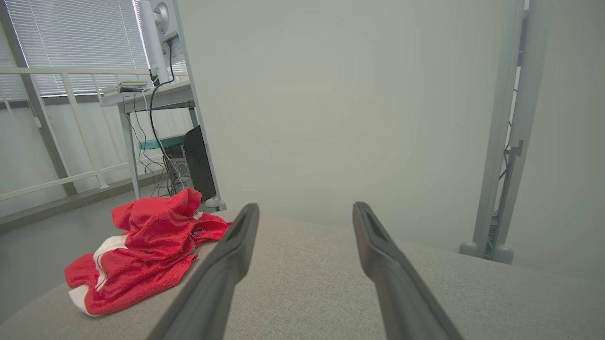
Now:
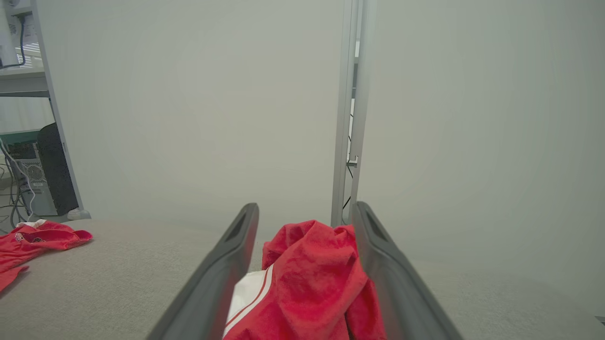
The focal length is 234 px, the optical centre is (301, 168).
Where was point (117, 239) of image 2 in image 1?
[261, 232]
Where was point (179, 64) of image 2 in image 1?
[299, 60]
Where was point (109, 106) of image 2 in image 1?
[239, 109]
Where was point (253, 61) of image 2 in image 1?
[378, 41]
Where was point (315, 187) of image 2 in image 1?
[457, 183]
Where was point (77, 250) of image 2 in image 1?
hidden
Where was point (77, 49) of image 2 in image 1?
[212, 61]
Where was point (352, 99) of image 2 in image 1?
[518, 67]
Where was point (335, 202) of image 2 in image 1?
[485, 202]
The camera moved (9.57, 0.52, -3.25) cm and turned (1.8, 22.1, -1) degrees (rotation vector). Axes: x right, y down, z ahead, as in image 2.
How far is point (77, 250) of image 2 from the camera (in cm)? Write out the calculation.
Same point in image 1: hidden, so can't triangulate
Estimated depth ~ 39.0 cm
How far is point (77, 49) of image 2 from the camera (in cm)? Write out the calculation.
Same point in image 1: (212, 61)
Lens distortion: too large to triangulate
Estimated depth ~ 69.9 cm
